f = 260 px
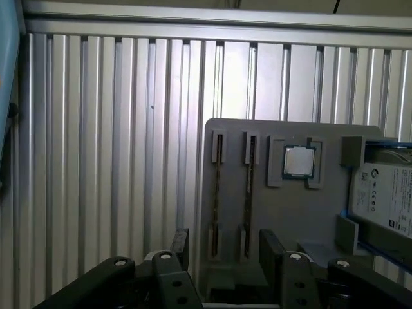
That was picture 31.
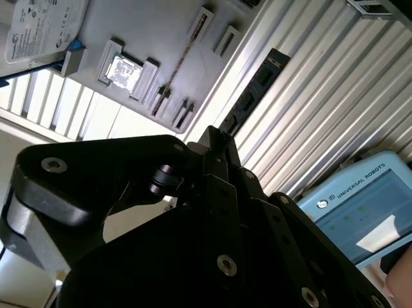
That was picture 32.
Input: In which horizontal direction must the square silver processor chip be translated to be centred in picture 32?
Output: right
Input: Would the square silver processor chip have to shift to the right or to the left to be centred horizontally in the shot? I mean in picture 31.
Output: left
